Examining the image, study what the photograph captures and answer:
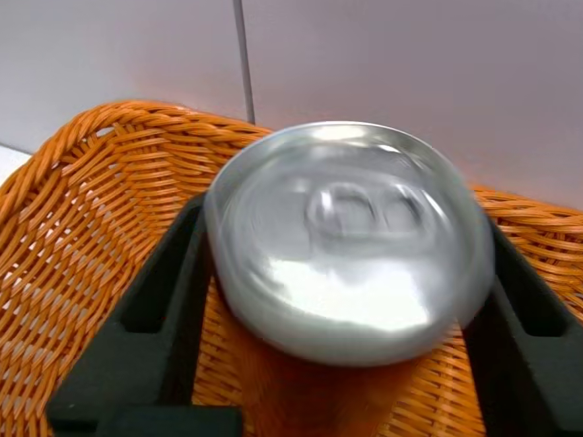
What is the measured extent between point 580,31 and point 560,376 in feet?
0.365

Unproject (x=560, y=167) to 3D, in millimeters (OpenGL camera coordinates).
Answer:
(106, 20, -169)

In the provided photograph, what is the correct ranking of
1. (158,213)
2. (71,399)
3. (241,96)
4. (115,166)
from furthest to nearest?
(158,213)
(115,166)
(241,96)
(71,399)

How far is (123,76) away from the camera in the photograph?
0.723 ft

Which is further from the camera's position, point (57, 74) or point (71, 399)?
point (57, 74)

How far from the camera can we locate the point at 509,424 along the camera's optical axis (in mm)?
76

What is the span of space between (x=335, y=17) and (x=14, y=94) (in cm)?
22.4

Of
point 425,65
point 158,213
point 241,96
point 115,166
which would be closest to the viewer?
point 425,65

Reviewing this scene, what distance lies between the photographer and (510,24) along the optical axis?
13.5cm

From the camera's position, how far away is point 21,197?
0.613ft

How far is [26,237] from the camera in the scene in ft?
0.623

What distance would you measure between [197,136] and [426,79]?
0.113 metres

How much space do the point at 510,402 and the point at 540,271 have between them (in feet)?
0.432

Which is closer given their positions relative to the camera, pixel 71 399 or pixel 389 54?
pixel 71 399

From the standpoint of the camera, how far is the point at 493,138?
6.69 inches

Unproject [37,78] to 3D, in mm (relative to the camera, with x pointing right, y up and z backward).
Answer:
(-149, 82, -248)

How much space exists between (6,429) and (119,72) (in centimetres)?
17.3

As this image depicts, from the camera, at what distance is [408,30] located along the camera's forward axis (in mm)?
149

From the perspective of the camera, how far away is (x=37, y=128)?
0.293 m

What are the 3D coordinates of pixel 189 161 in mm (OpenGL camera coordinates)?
(-54, 30, -226)

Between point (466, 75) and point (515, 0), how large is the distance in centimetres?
2.9

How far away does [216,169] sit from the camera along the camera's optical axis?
8.78 inches

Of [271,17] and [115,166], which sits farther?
[115,166]
